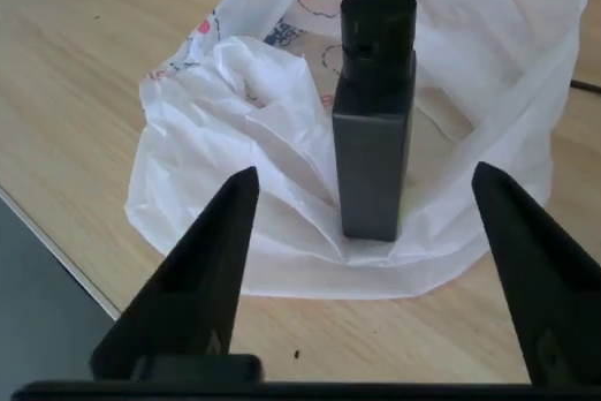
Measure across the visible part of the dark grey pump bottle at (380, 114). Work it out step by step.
Real span ≈ 3.1 cm
Edge pixels: (333, 110), (411, 117)
Span in pixels = √((411 - 333)² + (117 - 110)²) = 78 px
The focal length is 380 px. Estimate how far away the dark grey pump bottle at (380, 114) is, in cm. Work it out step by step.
Depth = focal length · real span / span in pixels = 380 · 3.1 / 78 = 15.1 cm
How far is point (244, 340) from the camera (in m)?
0.22
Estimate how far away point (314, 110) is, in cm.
22.8
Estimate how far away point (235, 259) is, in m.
0.10
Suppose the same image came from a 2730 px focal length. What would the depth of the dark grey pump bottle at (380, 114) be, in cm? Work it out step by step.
Depth = focal length · real span / span in pixels = 2730 · 3.1 / 78 = 108.5 cm
